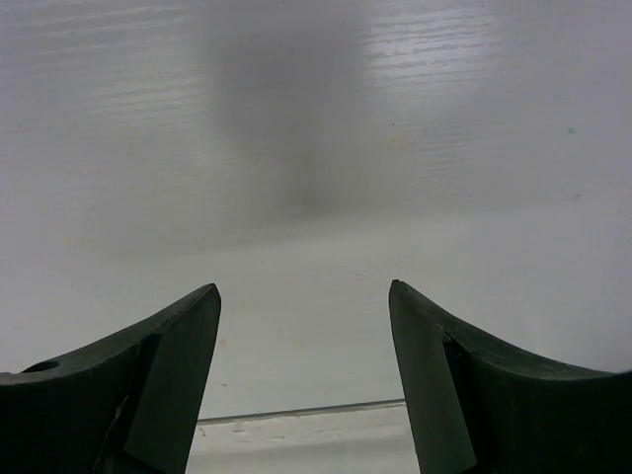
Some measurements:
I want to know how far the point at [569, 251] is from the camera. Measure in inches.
Depth: 9.3 in.
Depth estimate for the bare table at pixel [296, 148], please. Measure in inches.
Maybe 6.8 in.
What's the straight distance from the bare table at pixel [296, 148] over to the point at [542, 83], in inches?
Looks like 4.2 in.
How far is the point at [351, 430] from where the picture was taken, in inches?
The depth is 16.6 in.
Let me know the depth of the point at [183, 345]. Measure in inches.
The depth is 4.3 in.
